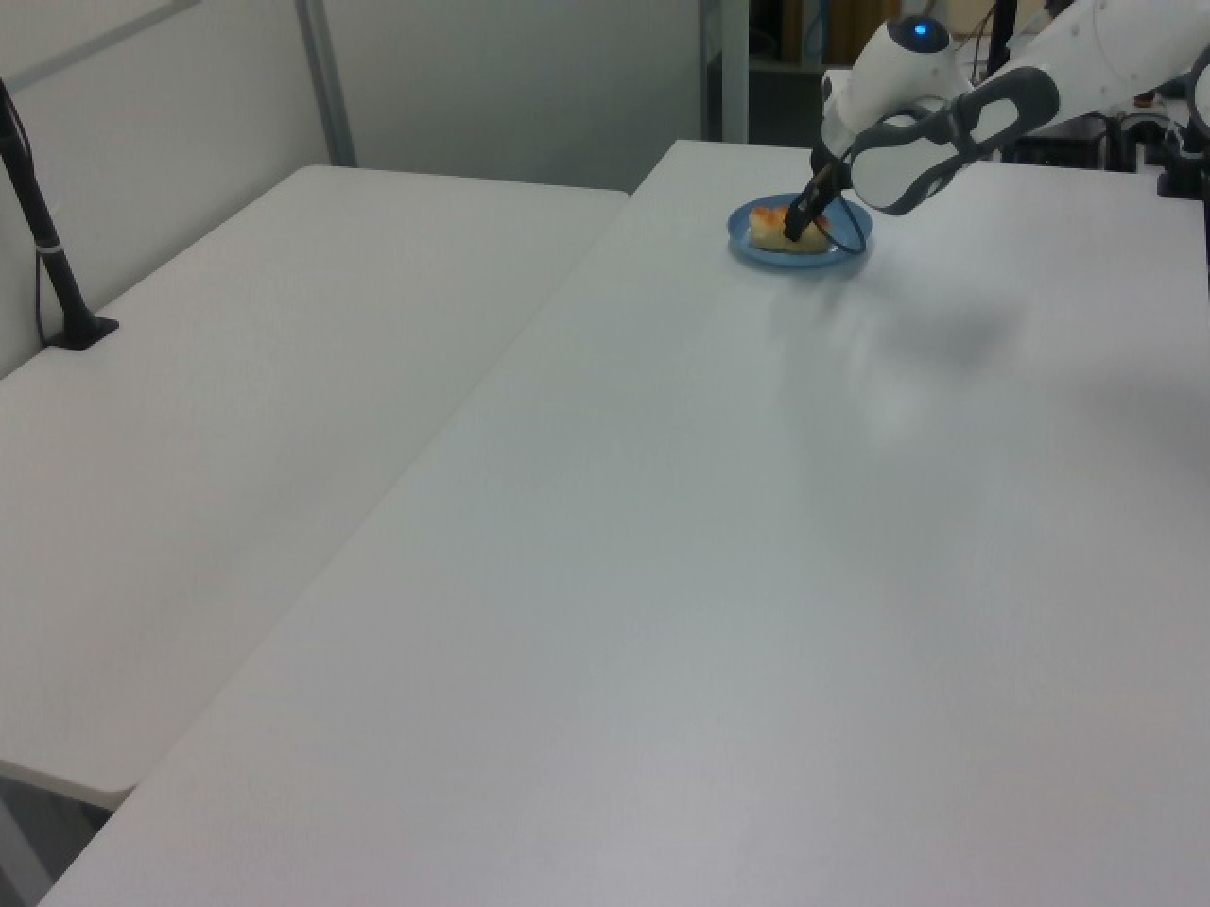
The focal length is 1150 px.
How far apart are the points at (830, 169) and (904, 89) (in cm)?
16.3
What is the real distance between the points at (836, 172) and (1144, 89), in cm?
41.1
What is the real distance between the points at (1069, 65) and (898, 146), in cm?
19.0
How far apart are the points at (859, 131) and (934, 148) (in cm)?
17.5
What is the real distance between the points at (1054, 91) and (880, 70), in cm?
23.1
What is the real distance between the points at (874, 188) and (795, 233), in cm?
28.8
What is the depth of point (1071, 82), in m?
1.078
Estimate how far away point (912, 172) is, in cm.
121.5
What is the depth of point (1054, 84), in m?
1.084
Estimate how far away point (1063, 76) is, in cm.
107.8
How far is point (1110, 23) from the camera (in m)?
1.032
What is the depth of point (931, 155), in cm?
119.0
